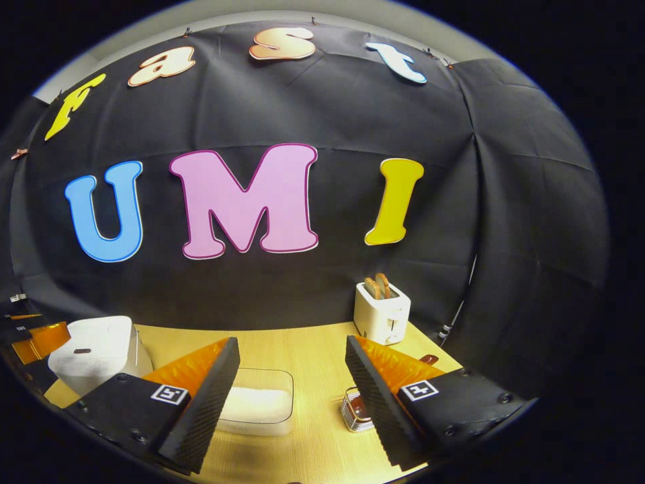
Q1. Depth estimate for the spot at (192, 343), please.
A1. 52.9 cm

Q2. 100 cm — is the spot at (281, 295) closer than that to the camera? (Y/N)
A2. Y

Q3. How far into the scene is the spot at (186, 127), counting from the camera?
A3. 37.3 cm

